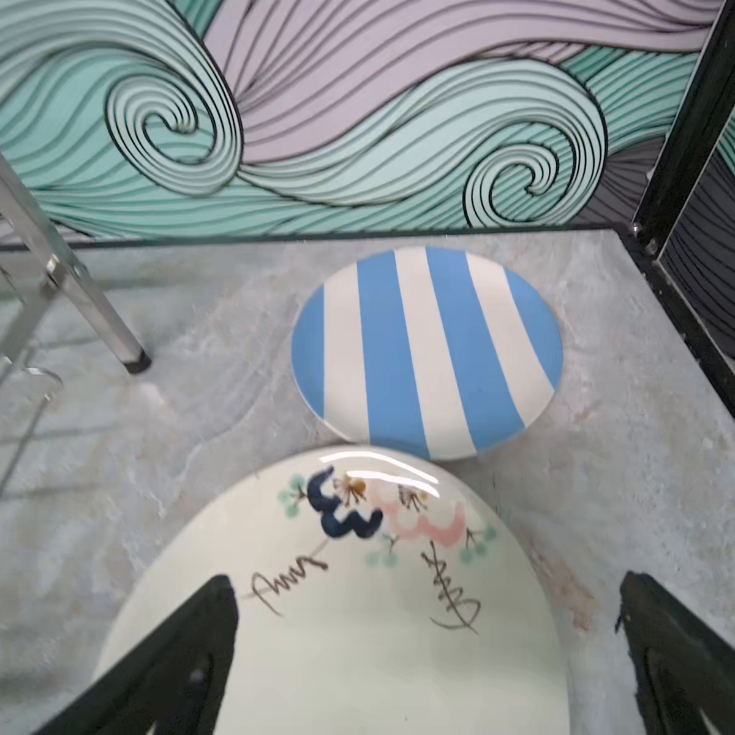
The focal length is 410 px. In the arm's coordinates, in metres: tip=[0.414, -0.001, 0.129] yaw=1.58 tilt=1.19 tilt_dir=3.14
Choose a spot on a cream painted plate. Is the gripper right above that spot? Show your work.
Cream painted plate: pixel (399, 634)
Going straight down, the gripper lands at: (410, 676)
Offset right in the picture ≈ -0.006 m
Offset up in the picture ≈ 0.015 m
Picture right, in the arm's axes = (cos(yaw), sin(yaw)) = (cos(1.58), sin(1.58)) = (-0.009, 1.000)
Picture up, in the arm's axes = (-sin(yaw), cos(yaw)) = (-1.000, -0.009)
Move = offset right × picture right + offset up × picture up = -0.006 × (-0.009, 1.000) + 0.015 × (-1.000, -0.009) = (-0.015, -0.006) m
New position = tip + move = (0.414, -0.001) + (-0.015, -0.006) = (0.399, -0.007) m
Length of the move = √((-0.015)² + (-0.006)²) = 0.016 m
Lined up (within 0.02 m)? 0.016 < 0.02, so yes
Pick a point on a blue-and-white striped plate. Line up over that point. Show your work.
Blue-and-white striped plate: pixel (424, 338)
Going straight down, the gripper lands at: (410, 676)
Offset right in the picture ≈ 0.007 m
Offset up in the picture ≈ 0.201 m
Picture right, in the arm's axes = (cos(yaw), sin(yaw)) = (cos(1.58), sin(1.58)) = (-0.009, 1.000)
Picture up, in the arm's axes = (-sin(yaw), cos(yaw)) = (-1.000, -0.009)
Move = offset right × picture right + offset up × picture up = 0.007 × (-0.009, 1.000) + 0.201 × (-1.000, -0.009) = (-0.201, 0.005) m
New position = tip + move = (0.414, -0.001) + (-0.201, 0.005) = (0.213, 0.004) m
Length of the move = √((-0.201)² + 0.005²) = 0.201 m
Lined up before moving (within 0.02 m)? 0.201 ≥ 0.02, so no
